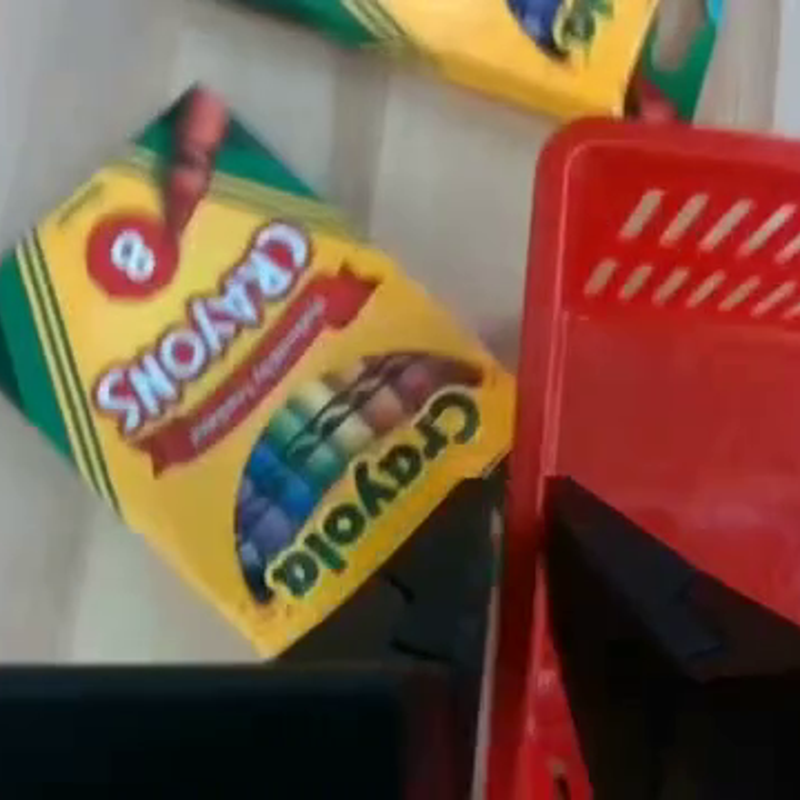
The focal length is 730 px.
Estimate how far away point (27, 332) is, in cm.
13.9
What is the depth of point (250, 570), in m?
0.136
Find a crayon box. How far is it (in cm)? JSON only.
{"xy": [247, 434], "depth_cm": 13.8}
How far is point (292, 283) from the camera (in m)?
0.142
